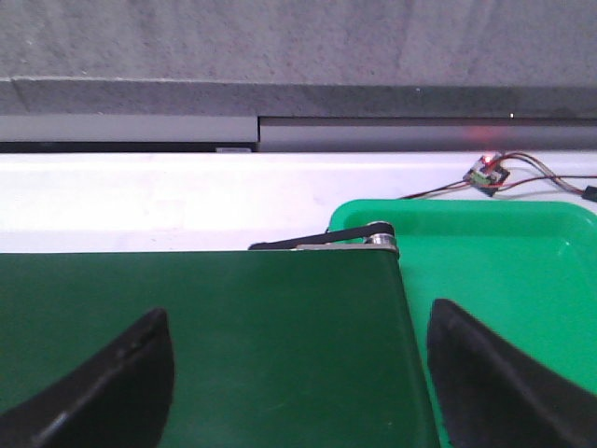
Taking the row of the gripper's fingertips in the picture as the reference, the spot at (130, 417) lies below it.
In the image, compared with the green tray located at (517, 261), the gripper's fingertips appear lower.
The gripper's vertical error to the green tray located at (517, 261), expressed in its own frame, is 123 mm down.
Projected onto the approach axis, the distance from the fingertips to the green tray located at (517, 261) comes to 292 mm.
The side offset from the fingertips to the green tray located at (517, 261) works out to 202 mm to the right.
